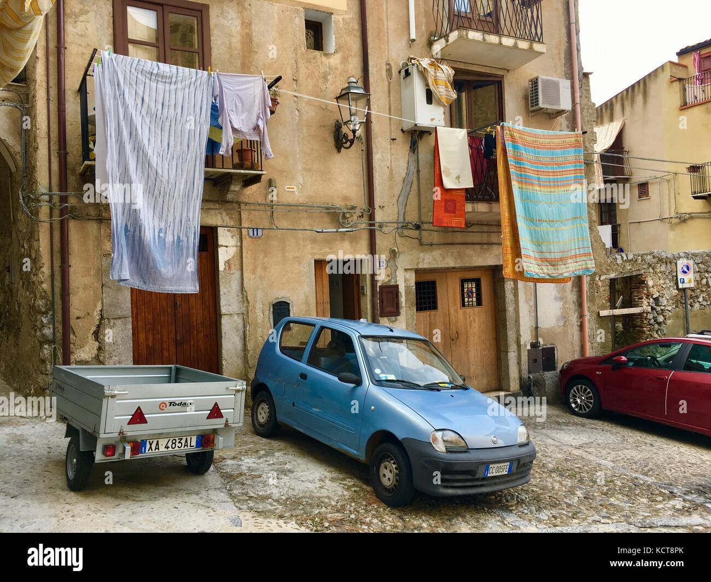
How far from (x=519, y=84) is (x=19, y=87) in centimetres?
921

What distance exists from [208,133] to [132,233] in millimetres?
1964

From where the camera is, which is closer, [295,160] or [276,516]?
[276,516]

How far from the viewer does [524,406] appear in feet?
38.5

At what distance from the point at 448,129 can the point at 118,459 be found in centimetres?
811

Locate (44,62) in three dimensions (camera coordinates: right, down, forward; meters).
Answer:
(-4.31, -3.18, 8.48)

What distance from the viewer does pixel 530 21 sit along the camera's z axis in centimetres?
1221

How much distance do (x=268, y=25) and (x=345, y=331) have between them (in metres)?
5.85

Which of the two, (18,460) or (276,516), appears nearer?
(276,516)

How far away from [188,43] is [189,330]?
4.51m

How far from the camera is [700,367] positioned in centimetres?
898

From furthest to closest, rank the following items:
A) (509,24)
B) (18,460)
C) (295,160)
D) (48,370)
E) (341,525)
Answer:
1. (509,24)
2. (295,160)
3. (48,370)
4. (18,460)
5. (341,525)

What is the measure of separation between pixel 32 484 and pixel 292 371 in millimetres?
3015

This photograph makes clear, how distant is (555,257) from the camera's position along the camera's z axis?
36.4 feet

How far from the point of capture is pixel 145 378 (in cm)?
717

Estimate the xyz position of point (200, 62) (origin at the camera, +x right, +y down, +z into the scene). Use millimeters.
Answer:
(-2409, -3564, 9523)

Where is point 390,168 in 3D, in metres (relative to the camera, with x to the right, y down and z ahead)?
(0.64, -2.26, 11.20)

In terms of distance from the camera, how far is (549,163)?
1130 cm

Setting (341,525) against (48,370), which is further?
(48,370)

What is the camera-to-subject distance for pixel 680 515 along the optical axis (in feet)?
21.4

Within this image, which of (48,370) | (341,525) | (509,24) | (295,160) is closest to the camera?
(341,525)

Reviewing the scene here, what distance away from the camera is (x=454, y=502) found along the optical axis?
634cm

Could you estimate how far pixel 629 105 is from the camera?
975 inches
